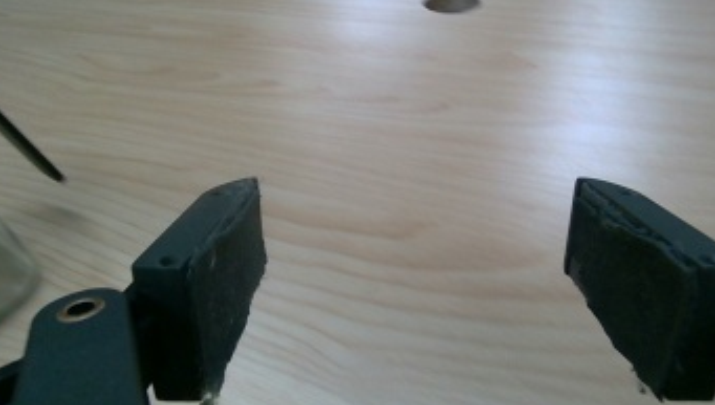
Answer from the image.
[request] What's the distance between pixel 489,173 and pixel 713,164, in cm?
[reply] roughly 10.7 cm
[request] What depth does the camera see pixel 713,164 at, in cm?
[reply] roughly 21.0 cm
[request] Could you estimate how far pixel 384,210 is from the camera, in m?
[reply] roughly 0.212 m
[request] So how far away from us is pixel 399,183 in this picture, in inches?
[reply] roughly 8.9 in
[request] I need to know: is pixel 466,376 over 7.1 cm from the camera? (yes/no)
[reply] yes
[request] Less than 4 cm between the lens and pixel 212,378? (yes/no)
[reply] no
